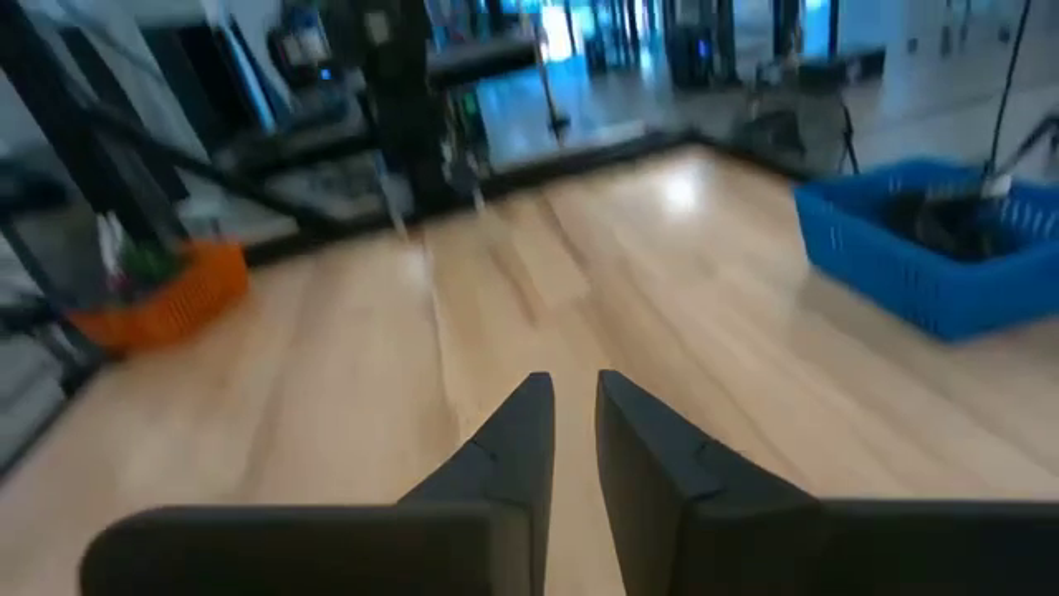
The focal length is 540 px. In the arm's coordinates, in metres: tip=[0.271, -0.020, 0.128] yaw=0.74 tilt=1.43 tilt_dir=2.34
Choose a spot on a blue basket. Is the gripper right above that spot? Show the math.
Blue basket: pixel (957, 298)
Going straight down, the gripper lands: below the picture
Offset right in the picture ≈ 0.201 m
Offset up in the picture ≈ 0.163 m
Picture right, in the arm's axes = (cos(yaw), sin(yaw)) = (cos(0.74), sin(0.74)) = (0.738, 0.674)
Picture up, in the arm's axes = (-sin(yaw), cos(yaw)) = (-0.674, 0.738)
Move = offset right × picture right + offset up × picture up = 0.201 × (0.738, 0.674) + 0.163 × (-0.674, 0.738) = (0.038, 0.256) m
Target = tip + move = (0.271, -0.020) + (0.038, 0.256) = (0.309, 0.236) m
Length of the move = √(0.038² + 0.256²) = 0.259 m
Lined up (within 0.02 m)? 0.259 ≥ 0.02, so no
